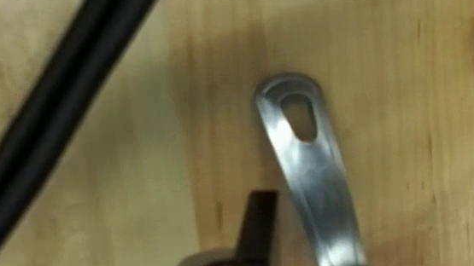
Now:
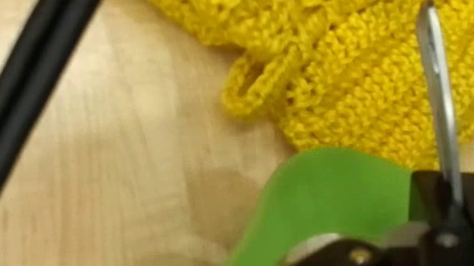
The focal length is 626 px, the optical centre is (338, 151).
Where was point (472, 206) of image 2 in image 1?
on the gripper
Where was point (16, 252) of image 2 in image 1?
out of view
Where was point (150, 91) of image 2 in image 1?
out of view
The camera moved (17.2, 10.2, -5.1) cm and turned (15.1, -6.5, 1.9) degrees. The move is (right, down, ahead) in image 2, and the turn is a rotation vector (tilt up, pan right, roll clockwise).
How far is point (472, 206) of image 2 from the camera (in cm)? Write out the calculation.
Match in image 1: it moves with the camera, so can't triangulate
Depth by eye ≈ 14.6 cm
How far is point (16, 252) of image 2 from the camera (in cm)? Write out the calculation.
Match in image 1: out of view, so can't triangulate
Depth by eye ≈ 23.5 cm
